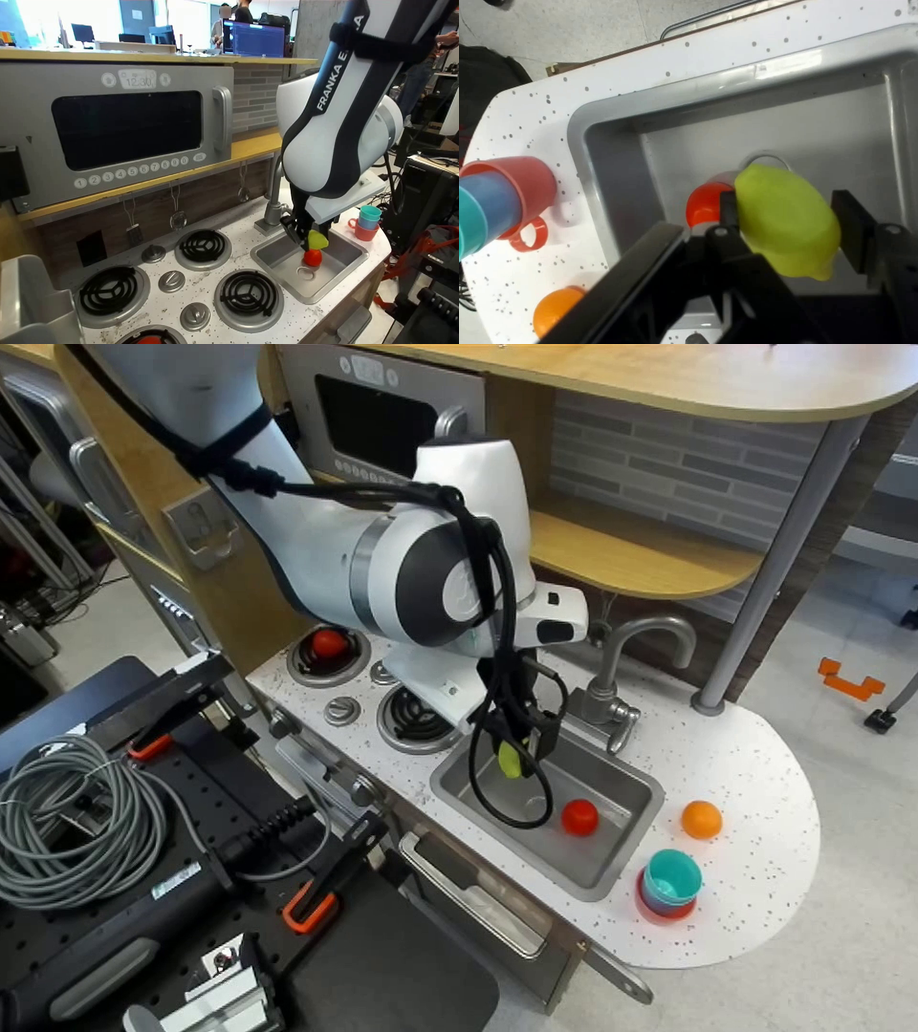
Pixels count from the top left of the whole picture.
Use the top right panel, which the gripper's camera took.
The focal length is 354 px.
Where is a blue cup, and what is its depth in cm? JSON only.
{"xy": [497, 200], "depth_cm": 22.7}
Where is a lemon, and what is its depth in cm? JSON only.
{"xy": [787, 229], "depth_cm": 14.4}
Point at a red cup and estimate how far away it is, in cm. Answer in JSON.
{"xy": [528, 184], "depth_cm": 25.0}
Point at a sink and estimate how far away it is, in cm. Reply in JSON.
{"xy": [652, 101], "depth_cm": 23.5}
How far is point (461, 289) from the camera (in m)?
1.228
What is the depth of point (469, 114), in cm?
76.1
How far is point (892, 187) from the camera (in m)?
0.272
